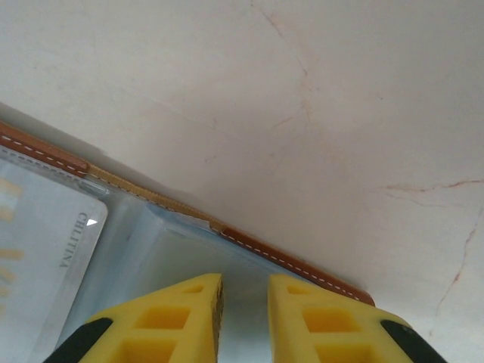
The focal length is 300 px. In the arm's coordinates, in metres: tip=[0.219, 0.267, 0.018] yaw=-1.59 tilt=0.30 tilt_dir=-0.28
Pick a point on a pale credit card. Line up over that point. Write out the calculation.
Pale credit card: pixel (51, 222)
Spot straight below the gripper: (244, 287)
Error right in the image ≈ -0.058 m
Error up in the image ≈ 0.022 m
Image right, in the arm's axes = (cos(yaw), sin(yaw)) = (cos(-1.59), sin(-1.59)) = (-0.019, -1.000)
Image up, in the arm's axes = (-sin(yaw), cos(yaw)) = (1.000, -0.019)
Move = error right × image right + error up × image up = -0.058 × (-0.019, -1.000) + 0.022 × (1.000, -0.019) = (0.023, 0.058) m
Goal = tip + move = (0.219, 0.267) + (0.023, 0.058) = (0.242, 0.325) m
Length of the move = √(0.023² + 0.058²) = 0.062 m
Lined up before moving (within 0.02 m)? 0.062 ≥ 0.02, so no
